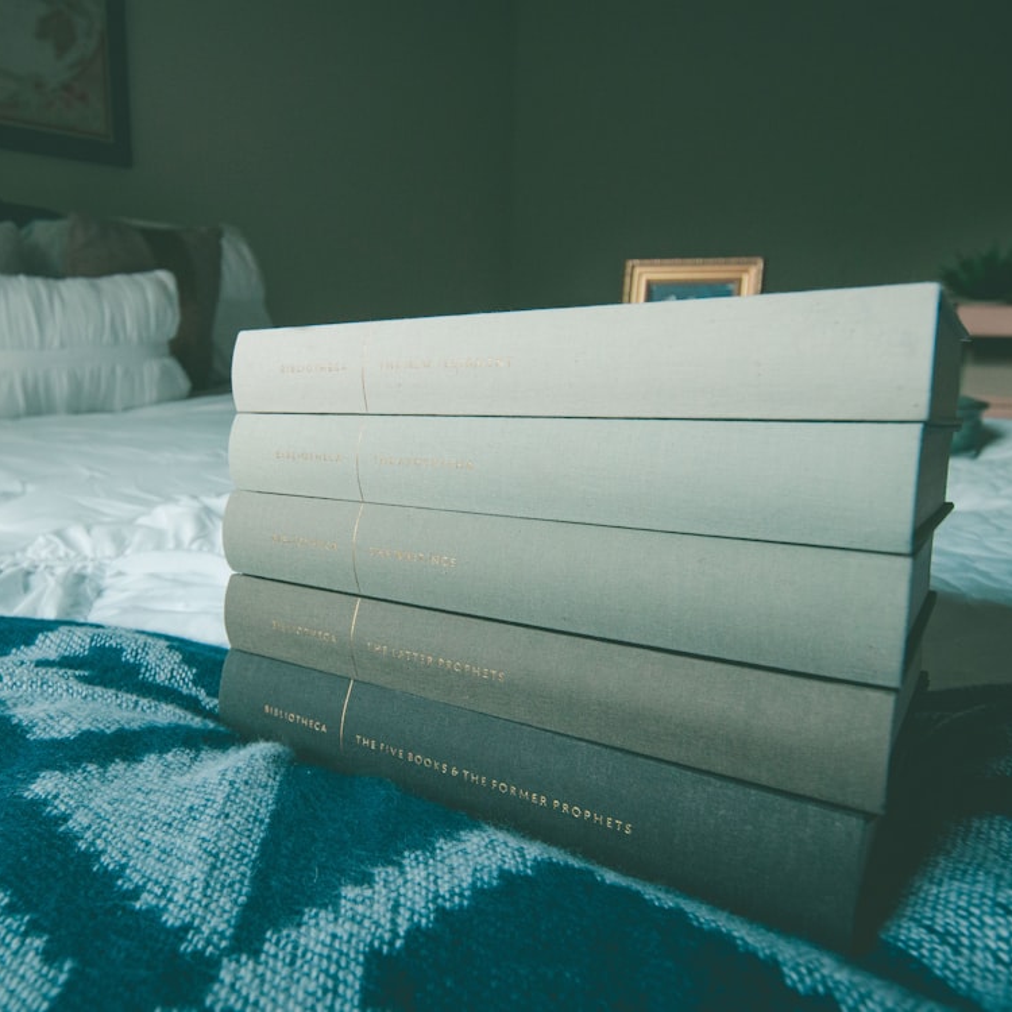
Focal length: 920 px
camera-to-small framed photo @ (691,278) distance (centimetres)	139.7
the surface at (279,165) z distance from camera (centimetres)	172.8
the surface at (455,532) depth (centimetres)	29.7
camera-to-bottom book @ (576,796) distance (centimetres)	28.1
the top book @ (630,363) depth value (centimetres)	26.9
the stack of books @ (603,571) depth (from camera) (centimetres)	27.6
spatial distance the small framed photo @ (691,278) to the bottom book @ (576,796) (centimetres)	125.5
